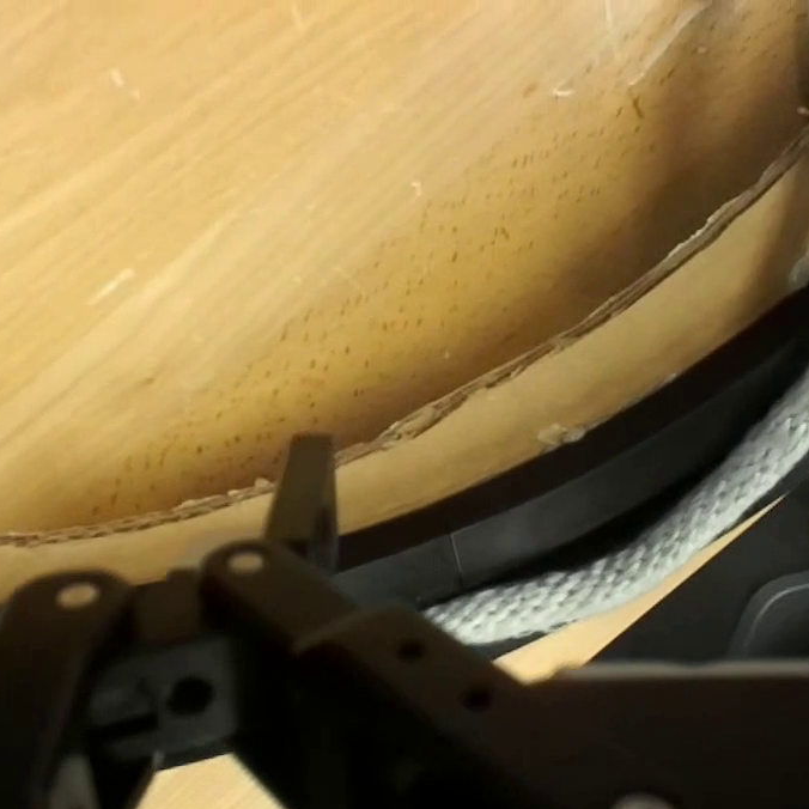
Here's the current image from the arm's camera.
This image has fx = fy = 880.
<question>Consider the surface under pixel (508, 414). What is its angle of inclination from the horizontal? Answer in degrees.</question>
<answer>Approx. 1 degree</answer>
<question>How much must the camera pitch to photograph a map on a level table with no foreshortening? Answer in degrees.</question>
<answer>Approx. 31 degrees</answer>
